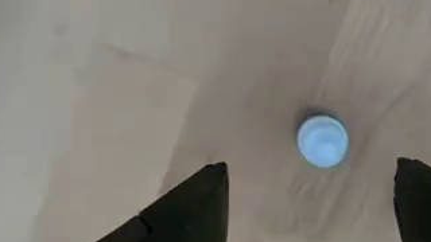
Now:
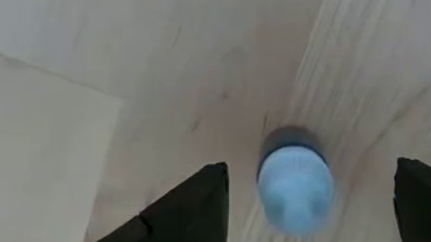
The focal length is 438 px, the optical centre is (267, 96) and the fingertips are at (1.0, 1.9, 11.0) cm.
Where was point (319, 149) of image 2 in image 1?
[340, 120]
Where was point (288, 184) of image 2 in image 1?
[318, 141]
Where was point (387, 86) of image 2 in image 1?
[386, 83]
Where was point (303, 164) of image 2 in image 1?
[329, 128]
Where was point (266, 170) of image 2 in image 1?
[301, 131]
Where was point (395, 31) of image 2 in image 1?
[393, 46]
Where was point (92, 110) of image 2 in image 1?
[175, 90]
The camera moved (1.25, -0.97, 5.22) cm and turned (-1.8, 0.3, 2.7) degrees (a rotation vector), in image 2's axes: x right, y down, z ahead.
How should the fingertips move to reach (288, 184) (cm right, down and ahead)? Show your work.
Same point in image 1: (318, 141)
Lens distortion: small
Corrected for the turn = (318, 141) rotated by (1.8, -0.3, -2.7) degrees = (317, 125)
Disparity in y = 125 - 184 = -59 px
Pixels from centre = 125 - 96 = 29 px
Depth = (focal length * move down - pixels from centre * move ahead) / disparity = (438 * (-0.97) - 29 * 5.22) / (-59) = (-424.86 - 151.38) / (-59) = -576.24 / (-59) = 9.8 cm
Right of the camera = (x - centre x) * depth / focal length = (288 - 267) * 9.8 / 438 = 0.5 cm
Down from the camera = (y - centre y) * depth / focal length = (184 - 96) * 9.8 / 438 = 2.0 cm
Offset = (right, down, depth) - fingertips = (0.5, 2.0, 9.8) - (1.0, 1.9, 11.0) = (-0.5, 0.1, -1.2) cm
Between the fingers? yes
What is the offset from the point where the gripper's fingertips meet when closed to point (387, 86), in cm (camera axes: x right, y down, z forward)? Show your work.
Same point in image 1: (386, 83)
Lens distortion: small
Corrected for the turn = (386, 83) rotated by (1.8, -0.3, -2.7) degrees = (383, 64)
Disparity in y = 64 - 86 = -22 px
Pixels from centre = 64 - 96 = -32 px
Depth = (focal length * move down - pixels from centre * move ahead) / disparity = (438 * (-0.97) - (-32) * 5.22) / (-22) = (-424.86 - (-167.04)) / (-22) = -257.82 / (-22) = 11.7 cm
Right of the camera = (x - centre x) * depth / focal length = (387 - 267) * 11.7 / 438 = 3.2 cm
Down from the camera = (y - centre y) * depth / focal length = (86 - 96) * 11.7 / 438 = -0.3 cm
Offset = (right, down, depth) - fingertips = (3.2, -0.3, 11.7) - (1.0, 1.9, 11.0) = (2.2, -2.2, 0.7) cm
Between the fingers? maybe
